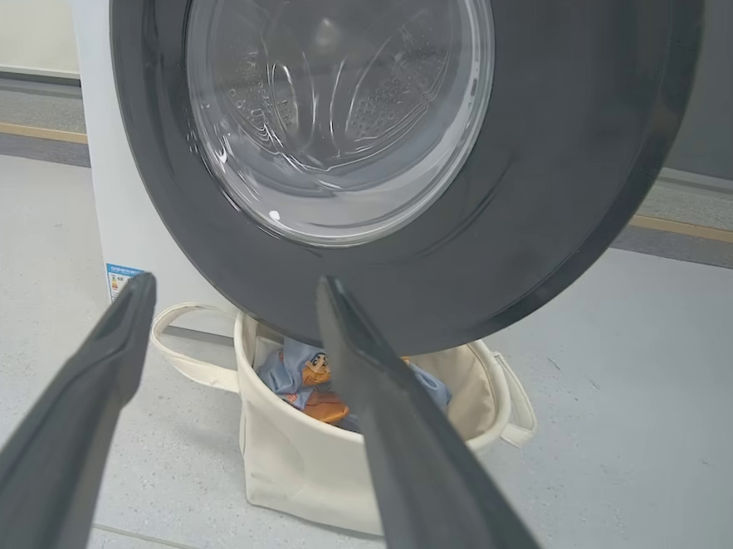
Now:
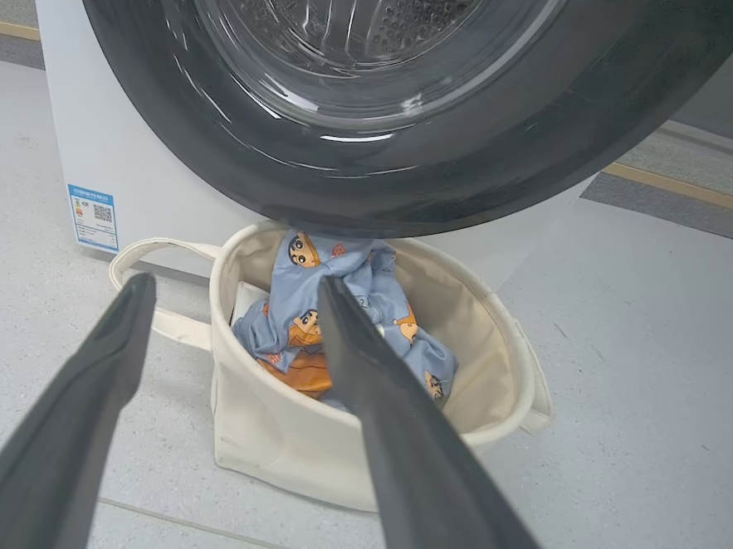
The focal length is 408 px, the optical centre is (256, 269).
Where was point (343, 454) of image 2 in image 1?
[358, 478]
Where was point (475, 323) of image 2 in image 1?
[459, 357]
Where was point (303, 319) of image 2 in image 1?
[313, 362]
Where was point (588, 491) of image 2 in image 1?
[594, 510]
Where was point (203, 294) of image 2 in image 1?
[229, 349]
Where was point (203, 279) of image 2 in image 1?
[228, 337]
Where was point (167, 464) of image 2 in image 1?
[204, 504]
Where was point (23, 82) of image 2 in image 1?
[58, 177]
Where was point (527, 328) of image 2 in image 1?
[522, 364]
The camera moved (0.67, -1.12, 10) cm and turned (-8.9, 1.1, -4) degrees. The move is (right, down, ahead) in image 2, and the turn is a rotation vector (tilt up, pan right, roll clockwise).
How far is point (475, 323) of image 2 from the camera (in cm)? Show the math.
Match in image 1: (459, 357)
Lens distortion: small
Corrected for the turn = (459, 357) rotated by (8.9, -1.1, 4) degrees = (441, 305)
Shift in x = 441 - 475 = -34 px
Pixels from centre = 441 - 256 = 185 px
Depth = (focal length × move right - pixels from centre × move ahead) / shift = (408 × 0.67 - 185 × 10) / (-34) = (273.36 - 1850) / (-34) = -1576.64 / (-34) = 46.4 cm
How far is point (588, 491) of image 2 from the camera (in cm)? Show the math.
Match in image 1: (594, 510)
Lens distortion: too large to triangulate
Depth by eye ≈ 56.3 cm
